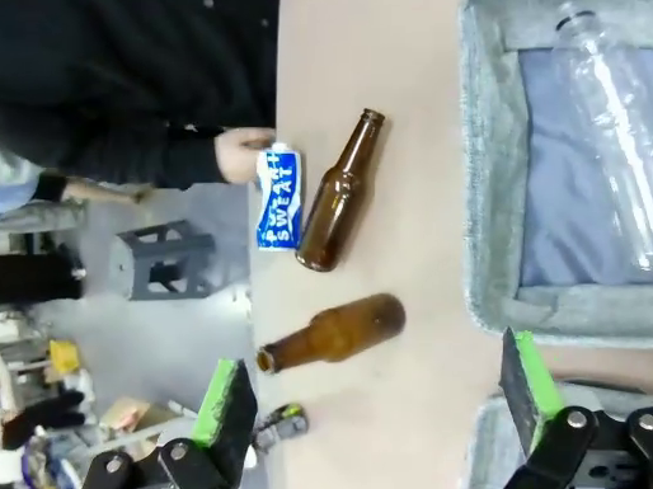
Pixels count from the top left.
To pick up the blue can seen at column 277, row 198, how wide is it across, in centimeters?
around 5.1 cm
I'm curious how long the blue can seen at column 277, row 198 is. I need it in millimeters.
around 132 mm
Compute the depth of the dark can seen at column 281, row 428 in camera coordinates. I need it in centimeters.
around 58.1 cm
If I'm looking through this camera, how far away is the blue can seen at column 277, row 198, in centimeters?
around 56.7 cm
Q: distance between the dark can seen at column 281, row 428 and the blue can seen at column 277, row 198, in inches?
around 12.1 in
